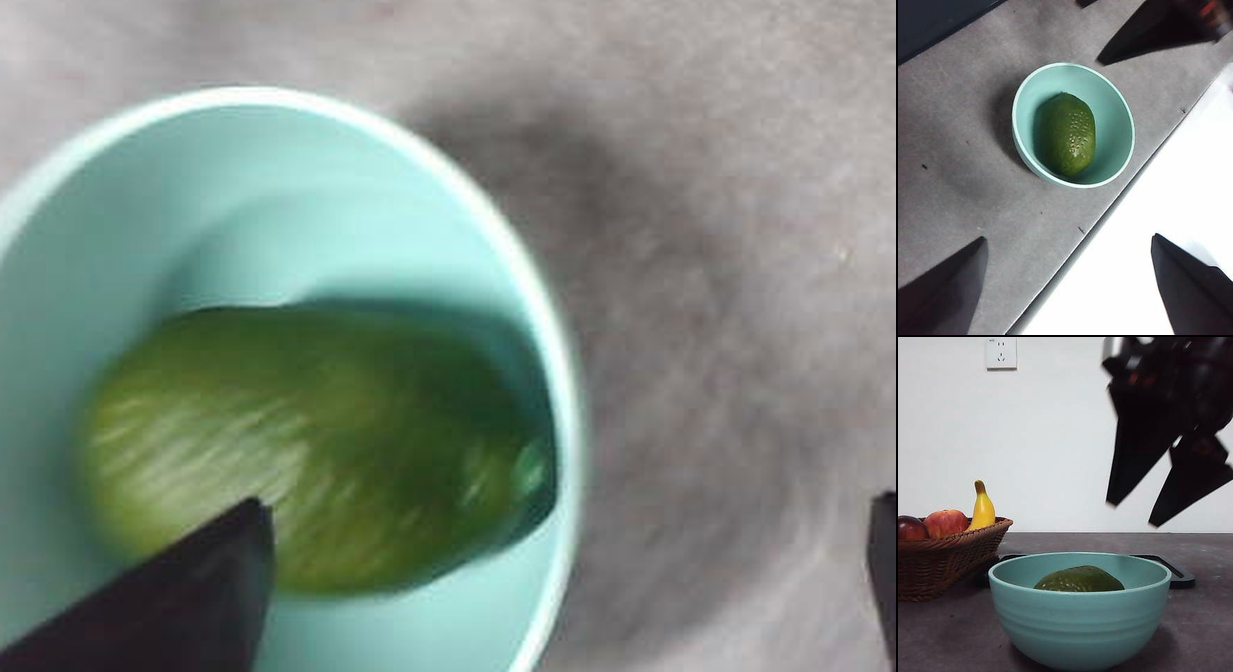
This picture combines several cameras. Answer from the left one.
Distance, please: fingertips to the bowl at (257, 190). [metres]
0.117 metres
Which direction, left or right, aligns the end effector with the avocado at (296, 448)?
left
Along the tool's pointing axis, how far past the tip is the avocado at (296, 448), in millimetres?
52 millimetres
